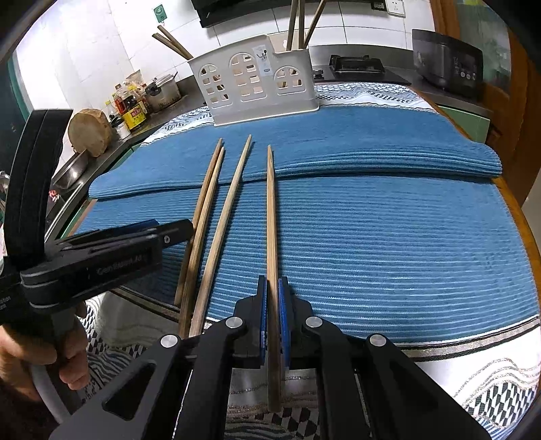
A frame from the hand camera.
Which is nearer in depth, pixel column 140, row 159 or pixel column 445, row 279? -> Pixel column 445, row 279.
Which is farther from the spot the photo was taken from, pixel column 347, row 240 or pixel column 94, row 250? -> Pixel column 347, row 240.
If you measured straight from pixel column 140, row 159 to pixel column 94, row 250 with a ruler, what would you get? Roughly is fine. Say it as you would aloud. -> Three hundred eighty-three millimetres.
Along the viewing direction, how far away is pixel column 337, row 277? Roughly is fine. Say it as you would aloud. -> One hundred twenty-seven millimetres.
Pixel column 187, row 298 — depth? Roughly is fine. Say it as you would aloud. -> One hundred thirty-eight millimetres.
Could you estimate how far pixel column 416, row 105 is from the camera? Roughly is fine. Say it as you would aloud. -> Two hundred forty-eight millimetres.
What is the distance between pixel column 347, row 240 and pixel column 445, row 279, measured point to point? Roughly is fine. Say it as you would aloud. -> Eighty millimetres.
